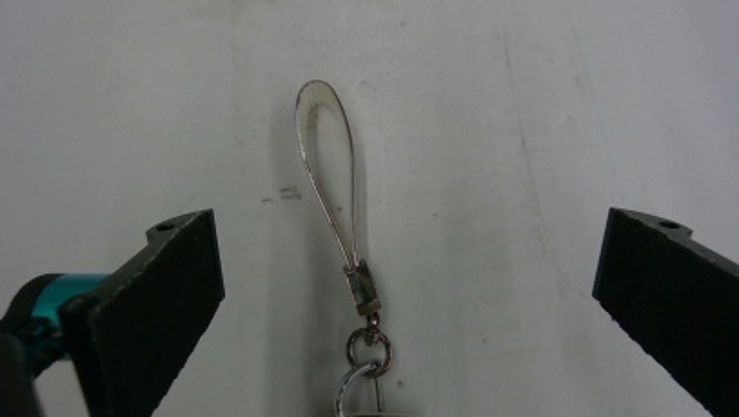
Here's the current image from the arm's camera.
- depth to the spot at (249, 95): 6.7 inches.
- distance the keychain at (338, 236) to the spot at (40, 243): 4.5 inches.
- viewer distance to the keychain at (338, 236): 6.1 inches.
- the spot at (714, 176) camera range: 6.7 inches.
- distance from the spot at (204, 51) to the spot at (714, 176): 9.1 inches.
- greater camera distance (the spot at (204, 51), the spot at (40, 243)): The spot at (204, 51).
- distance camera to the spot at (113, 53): 6.8 inches.
